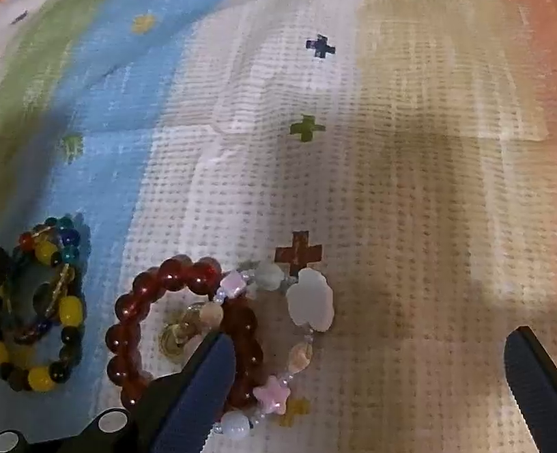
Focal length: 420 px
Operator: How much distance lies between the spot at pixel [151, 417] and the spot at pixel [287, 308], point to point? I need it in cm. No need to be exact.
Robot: That's roughly 9 cm.
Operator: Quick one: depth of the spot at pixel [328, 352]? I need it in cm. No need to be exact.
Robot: Maybe 15 cm.
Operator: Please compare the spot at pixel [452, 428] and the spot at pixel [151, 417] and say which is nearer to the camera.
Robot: The spot at pixel [151, 417], by the look of it.
